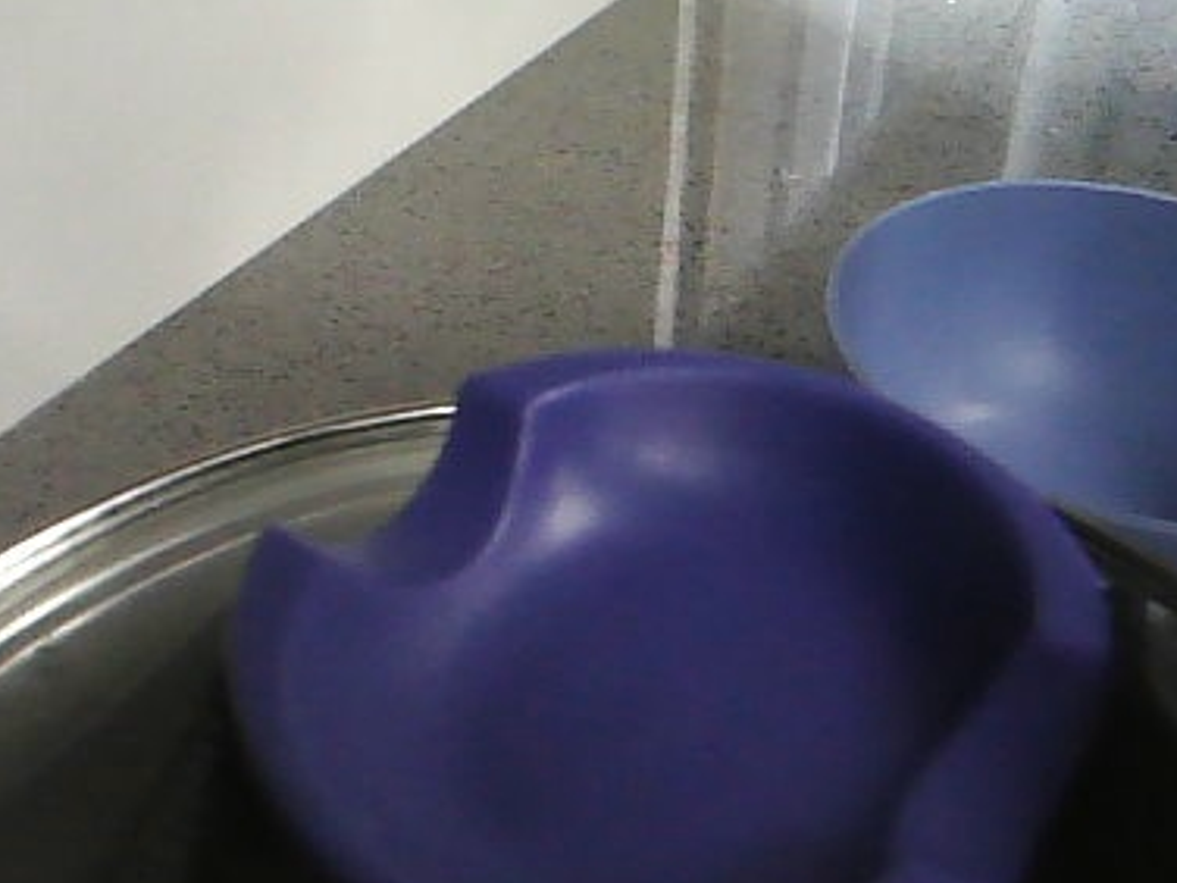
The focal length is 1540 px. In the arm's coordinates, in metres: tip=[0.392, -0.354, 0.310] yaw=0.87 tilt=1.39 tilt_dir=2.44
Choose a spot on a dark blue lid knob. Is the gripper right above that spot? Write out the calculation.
Dark blue lid knob: at (674, 662)
Where the gripper would land: (685, 692)
Offset right in the image ≈ -0.002 m
Offset up in the image ≈ -0.006 m
Image right, in the arm's axes = (cos(yaw), sin(yaw)) = (cos(0.87), sin(0.87)) = (0.645, 0.764)
Image up, in the arm's axes = (-sin(yaw), cos(yaw)) = (-0.764, 0.645)
Move = offset right × image right + offset up × image up = -0.002 × (0.645, 0.764) + (-0.006) × (-0.764, 0.645) = (0.003, -0.005) m
Target = tip + move = (0.392, -0.354) + (0.003, -0.005) = (0.395, -0.359) m
Distance to move = √(0.003² + (-0.005)²) = 0.006 m
Lined up (within 0.02 m)? 0.006 < 0.02, so yes
